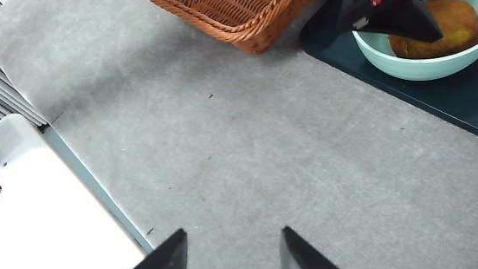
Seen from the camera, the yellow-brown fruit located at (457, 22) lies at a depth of 31 centimeters.
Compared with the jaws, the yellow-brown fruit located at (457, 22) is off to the right.
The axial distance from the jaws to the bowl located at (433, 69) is 20 centimeters.
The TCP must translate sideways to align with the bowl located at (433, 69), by 15 centimeters right.
